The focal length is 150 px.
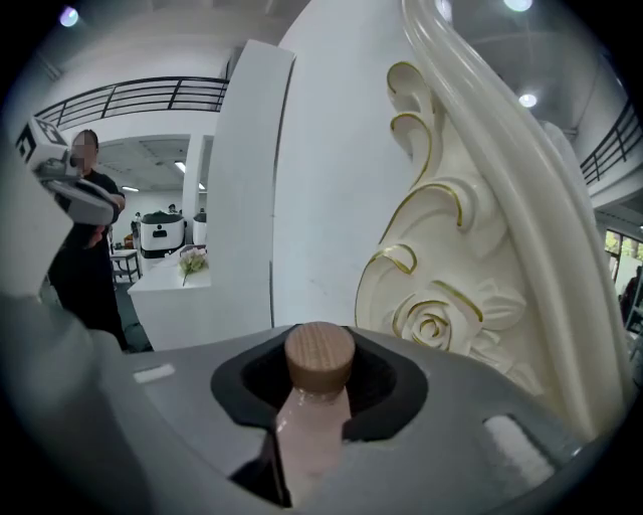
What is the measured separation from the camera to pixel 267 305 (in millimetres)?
652

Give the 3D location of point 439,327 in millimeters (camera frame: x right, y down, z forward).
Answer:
(79, 49, 82)

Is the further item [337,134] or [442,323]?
[337,134]

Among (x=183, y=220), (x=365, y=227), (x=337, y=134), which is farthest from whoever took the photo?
(x=183, y=220)

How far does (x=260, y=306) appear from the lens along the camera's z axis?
0.633m

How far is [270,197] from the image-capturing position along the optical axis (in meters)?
0.561

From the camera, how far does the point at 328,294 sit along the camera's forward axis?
0.935 ft

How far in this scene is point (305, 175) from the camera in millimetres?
339

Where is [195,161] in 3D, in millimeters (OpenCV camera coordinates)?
(-1963, -1450, 1730)

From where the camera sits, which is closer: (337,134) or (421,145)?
(421,145)

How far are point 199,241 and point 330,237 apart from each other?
183.6 centimetres

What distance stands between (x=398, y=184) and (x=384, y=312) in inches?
5.39

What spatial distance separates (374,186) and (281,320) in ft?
1.836

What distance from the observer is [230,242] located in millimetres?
514

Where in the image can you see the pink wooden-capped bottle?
(313, 426)

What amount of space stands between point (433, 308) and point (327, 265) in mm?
206

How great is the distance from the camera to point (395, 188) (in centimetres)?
15.5

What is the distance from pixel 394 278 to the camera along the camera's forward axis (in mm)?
127
